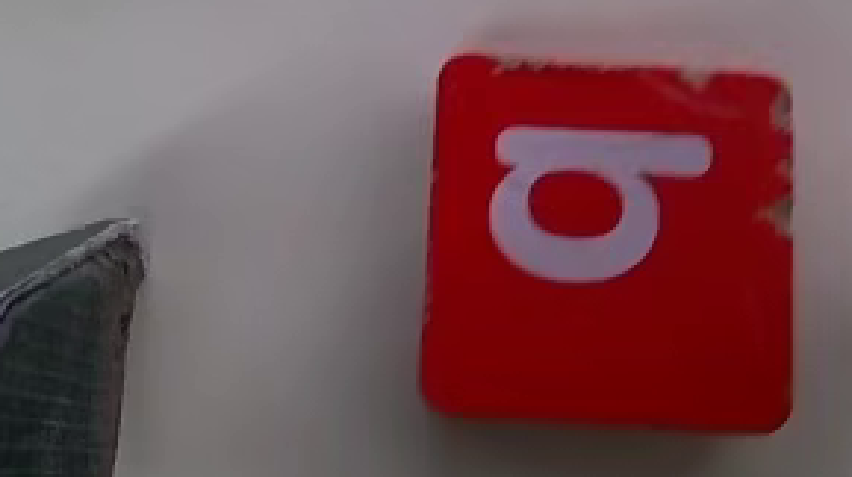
Looking at this image, is the red block @ 611,204 too wide for a gripper whose fingers open to 10 mm? (yes/no)
yes
Centring the red block @ 611,204 horizontally in the frame: does it need to travel right or left?
left
